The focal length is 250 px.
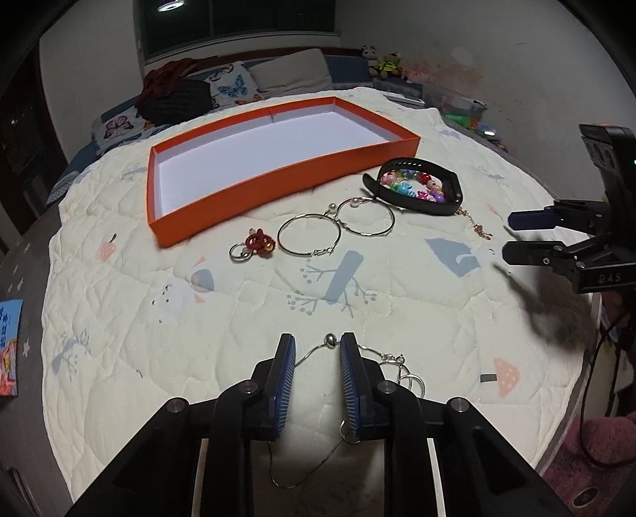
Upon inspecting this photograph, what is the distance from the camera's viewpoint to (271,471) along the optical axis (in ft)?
0.32

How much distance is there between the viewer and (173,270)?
0.17 metres

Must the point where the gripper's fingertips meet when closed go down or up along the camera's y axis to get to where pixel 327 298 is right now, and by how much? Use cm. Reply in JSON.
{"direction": "up", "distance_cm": 2.0}

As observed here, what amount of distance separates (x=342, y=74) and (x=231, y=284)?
2220mm

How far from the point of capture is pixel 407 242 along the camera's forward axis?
18.2 centimetres

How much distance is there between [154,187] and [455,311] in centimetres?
31.8

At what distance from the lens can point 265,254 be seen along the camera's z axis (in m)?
0.18

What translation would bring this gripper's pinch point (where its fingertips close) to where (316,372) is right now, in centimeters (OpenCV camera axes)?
(-0.1, 1.9, 0.0)

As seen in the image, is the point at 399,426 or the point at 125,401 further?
the point at 125,401

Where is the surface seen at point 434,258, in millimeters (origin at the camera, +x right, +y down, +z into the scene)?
(88, -14, 171)

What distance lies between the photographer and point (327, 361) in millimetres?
135

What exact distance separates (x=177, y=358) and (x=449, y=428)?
0.15 metres

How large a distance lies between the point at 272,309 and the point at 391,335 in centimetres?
7.7

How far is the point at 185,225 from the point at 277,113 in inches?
9.55

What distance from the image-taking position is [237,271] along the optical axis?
17.4 cm

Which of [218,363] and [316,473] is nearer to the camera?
[316,473]

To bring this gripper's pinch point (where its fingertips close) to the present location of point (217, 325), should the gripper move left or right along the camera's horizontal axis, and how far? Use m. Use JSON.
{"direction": "left", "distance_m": 0.066}

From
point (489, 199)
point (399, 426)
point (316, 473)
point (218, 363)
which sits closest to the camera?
point (399, 426)

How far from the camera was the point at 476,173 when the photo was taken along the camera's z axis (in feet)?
0.84

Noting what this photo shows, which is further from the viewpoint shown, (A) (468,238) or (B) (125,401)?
(A) (468,238)

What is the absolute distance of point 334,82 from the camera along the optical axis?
1551 millimetres

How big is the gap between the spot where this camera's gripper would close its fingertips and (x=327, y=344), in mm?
13

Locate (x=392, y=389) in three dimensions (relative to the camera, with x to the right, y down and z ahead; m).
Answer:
(0.026, 0.039, 0.076)

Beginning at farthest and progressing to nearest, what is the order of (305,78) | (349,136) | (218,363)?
(305,78)
(349,136)
(218,363)

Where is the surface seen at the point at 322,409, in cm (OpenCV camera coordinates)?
(0.3, 7.1, 11.8)

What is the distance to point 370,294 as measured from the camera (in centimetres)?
15.9

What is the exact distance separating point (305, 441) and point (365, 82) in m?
2.43
